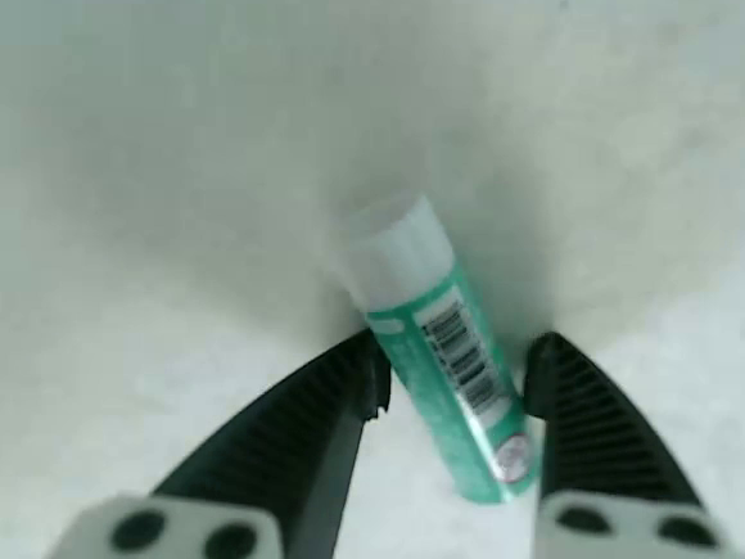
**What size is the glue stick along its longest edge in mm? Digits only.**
77

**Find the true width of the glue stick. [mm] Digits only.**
23

